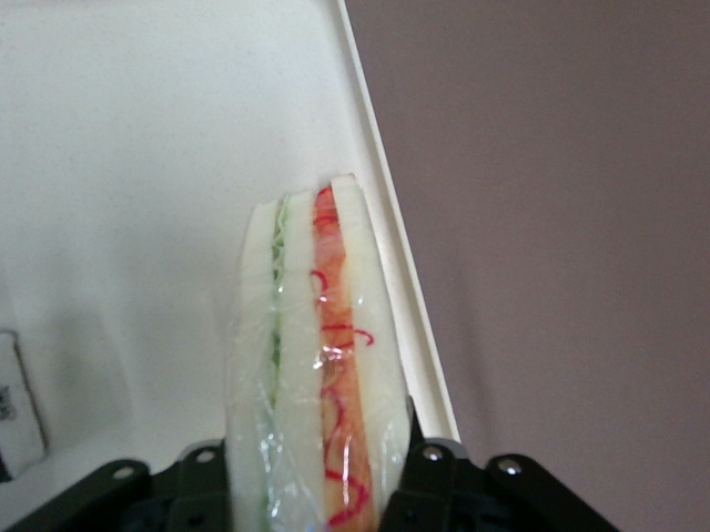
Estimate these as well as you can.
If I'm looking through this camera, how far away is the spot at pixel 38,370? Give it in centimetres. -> 17.6 centimetres
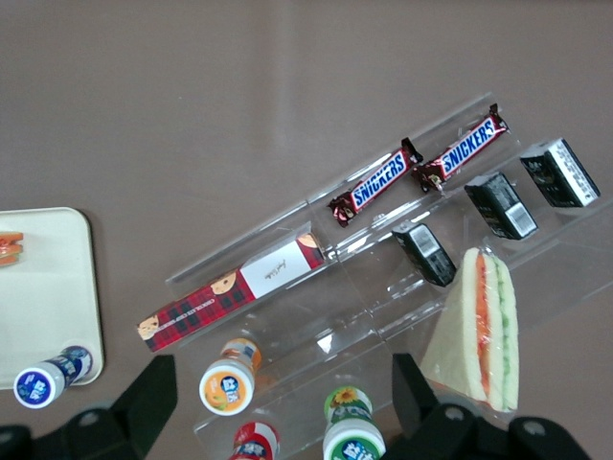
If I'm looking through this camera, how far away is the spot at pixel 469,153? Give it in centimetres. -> 47.5 centimetres
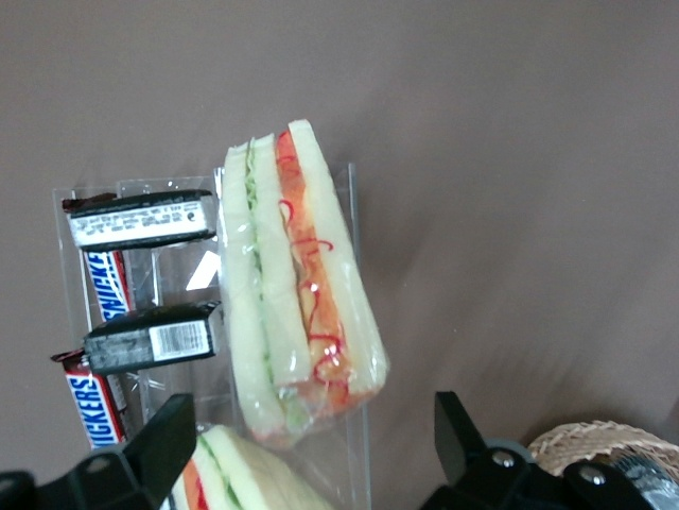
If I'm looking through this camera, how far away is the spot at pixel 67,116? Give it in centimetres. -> 35.5 centimetres
